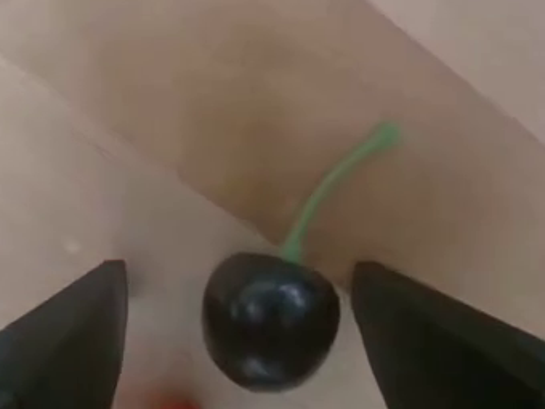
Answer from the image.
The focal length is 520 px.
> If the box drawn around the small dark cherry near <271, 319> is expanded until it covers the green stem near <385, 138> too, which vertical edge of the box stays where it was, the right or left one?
Left
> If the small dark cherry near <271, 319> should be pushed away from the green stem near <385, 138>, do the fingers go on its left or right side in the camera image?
Right
